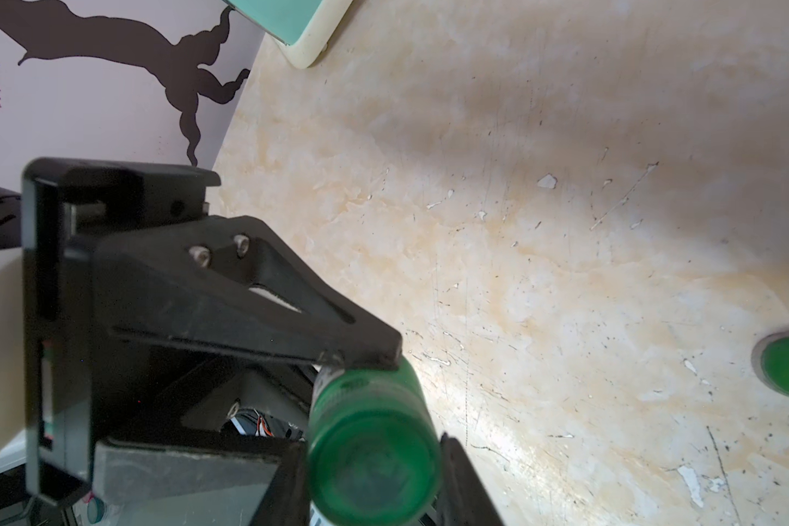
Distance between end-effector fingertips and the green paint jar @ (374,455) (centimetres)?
~1.1 centimetres
